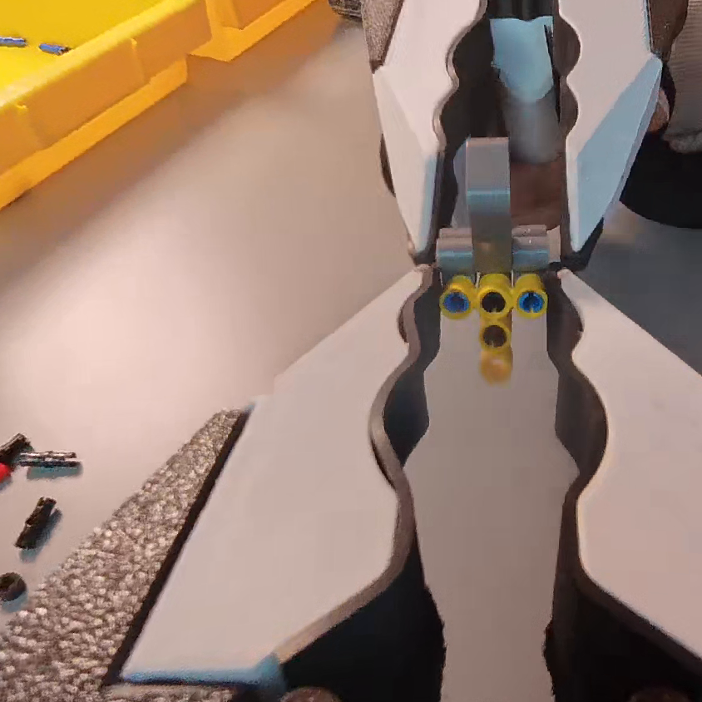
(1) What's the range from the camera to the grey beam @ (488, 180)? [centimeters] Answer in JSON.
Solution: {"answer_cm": 12.4}
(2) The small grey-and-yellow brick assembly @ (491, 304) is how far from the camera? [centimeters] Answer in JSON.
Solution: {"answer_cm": 14.1}
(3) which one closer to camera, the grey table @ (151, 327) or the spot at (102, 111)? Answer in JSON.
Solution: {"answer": "grey table @ (151, 327)"}
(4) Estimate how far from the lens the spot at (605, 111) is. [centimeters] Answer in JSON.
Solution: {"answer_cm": 15.1}
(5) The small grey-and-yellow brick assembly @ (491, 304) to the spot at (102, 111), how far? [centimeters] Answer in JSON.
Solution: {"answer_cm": 32.6}
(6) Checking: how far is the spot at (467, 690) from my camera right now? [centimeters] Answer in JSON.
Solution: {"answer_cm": 18.4}
